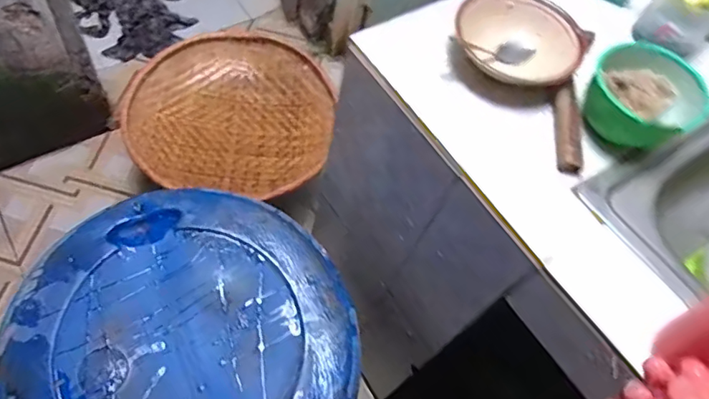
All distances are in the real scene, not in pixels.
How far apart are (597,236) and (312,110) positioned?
935 millimetres

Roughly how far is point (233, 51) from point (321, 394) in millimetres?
1043

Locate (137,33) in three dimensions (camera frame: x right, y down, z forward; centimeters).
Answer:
(-76.2, -58.2, 175.2)

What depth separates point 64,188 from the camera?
4.846 feet

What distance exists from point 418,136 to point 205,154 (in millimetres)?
770

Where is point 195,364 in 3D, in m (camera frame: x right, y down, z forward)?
(-0.241, 0.247, 0.782)

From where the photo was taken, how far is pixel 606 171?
70.4 cm

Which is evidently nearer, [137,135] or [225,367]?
[225,367]

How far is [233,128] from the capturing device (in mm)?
1421

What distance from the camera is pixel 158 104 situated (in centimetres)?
137.7

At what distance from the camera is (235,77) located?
4.861ft

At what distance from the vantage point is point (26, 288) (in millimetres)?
767

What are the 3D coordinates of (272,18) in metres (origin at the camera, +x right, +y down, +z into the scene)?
(-0.316, -0.687, 1.957)

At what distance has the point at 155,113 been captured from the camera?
1369mm

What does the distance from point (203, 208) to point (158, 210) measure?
0.08 m

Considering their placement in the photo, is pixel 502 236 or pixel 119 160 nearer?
pixel 502 236

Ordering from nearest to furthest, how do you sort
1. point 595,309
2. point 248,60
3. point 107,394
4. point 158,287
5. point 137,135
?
point 595,309
point 107,394
point 158,287
point 137,135
point 248,60

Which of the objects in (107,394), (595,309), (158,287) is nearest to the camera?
(595,309)

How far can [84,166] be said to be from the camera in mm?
1523

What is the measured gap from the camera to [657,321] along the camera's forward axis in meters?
0.62

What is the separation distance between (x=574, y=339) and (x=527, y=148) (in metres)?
0.24

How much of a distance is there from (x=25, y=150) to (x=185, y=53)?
55.3 centimetres

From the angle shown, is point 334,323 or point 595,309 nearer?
point 595,309
